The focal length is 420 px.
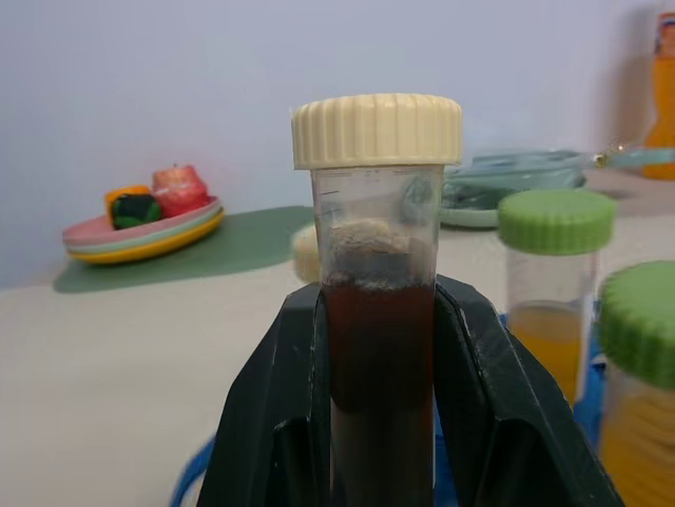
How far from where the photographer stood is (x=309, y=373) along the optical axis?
0.212ft

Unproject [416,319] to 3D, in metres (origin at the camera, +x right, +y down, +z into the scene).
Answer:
(0.015, 0.013, 0.082)

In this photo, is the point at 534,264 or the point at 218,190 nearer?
the point at 534,264

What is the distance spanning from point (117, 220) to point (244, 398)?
0.507 meters

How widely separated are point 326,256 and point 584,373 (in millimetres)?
124

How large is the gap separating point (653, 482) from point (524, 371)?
0.058 meters

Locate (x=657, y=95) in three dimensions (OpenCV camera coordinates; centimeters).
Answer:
(38.5, -19.2, 49.7)

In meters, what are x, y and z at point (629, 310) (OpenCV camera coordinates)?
(0.058, 0.011, 0.082)

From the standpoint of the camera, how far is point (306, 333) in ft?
0.240

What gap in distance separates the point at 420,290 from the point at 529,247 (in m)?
0.068

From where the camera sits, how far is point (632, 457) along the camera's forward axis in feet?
0.306

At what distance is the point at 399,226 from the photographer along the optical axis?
78 millimetres

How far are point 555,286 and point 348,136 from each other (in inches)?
3.96

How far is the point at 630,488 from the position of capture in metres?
0.096

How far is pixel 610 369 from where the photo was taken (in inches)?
3.48

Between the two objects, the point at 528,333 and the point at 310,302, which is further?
the point at 528,333

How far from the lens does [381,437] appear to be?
3.39 inches

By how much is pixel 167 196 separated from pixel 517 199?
0.500 metres

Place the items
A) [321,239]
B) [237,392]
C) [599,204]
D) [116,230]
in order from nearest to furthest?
[237,392] < [321,239] < [599,204] < [116,230]

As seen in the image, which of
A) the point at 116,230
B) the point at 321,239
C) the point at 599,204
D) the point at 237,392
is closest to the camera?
the point at 237,392

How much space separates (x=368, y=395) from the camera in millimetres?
85

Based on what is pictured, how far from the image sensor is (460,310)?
0.254 ft

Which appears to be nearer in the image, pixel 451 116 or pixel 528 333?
pixel 451 116
